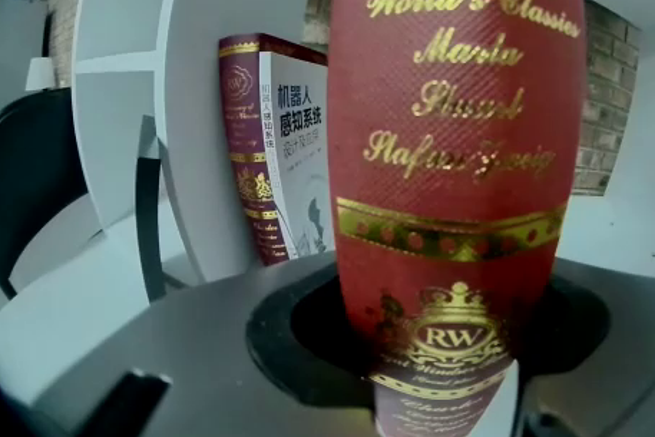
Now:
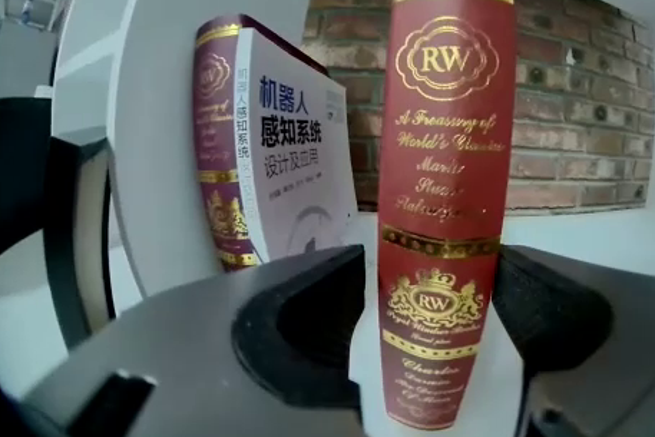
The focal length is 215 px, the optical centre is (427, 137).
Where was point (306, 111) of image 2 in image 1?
[309, 100]
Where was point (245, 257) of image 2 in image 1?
[268, 213]
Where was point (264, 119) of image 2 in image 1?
[282, 117]
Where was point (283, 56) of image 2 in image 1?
[292, 63]
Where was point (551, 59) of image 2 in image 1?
hidden
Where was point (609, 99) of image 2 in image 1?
[587, 94]
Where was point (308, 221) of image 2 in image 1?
[312, 185]
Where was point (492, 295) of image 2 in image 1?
moved
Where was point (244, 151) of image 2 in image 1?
[270, 143]
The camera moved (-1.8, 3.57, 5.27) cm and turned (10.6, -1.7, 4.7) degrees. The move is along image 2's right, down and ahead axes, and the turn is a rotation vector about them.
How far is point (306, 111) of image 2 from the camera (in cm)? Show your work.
Same point in image 1: (309, 100)
Lens distortion: too large to triangulate
Estimated depth ≈ 18.0 cm
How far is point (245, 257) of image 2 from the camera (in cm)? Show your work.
Same point in image 1: (268, 213)
Lens distortion: too large to triangulate
Estimated depth ≈ 11.1 cm
